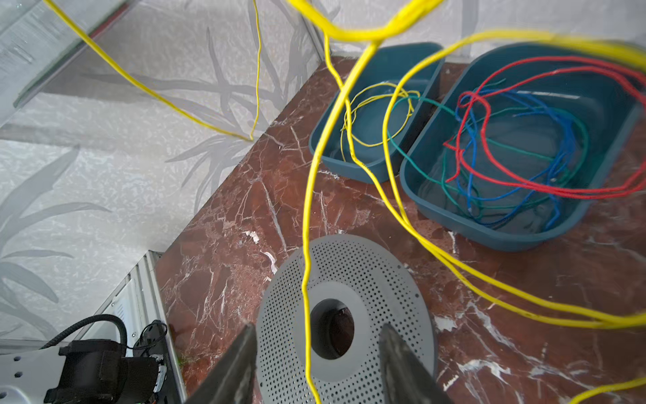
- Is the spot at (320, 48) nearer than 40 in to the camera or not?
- Yes
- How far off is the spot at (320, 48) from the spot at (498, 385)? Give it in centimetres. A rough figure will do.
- Approximately 76 cm
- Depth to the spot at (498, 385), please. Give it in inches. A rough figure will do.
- Approximately 8 in
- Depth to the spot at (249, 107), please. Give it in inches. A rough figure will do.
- Approximately 25 in
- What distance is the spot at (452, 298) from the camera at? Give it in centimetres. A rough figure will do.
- Approximately 26 cm
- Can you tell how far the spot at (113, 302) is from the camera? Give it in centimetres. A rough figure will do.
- Approximately 58 cm
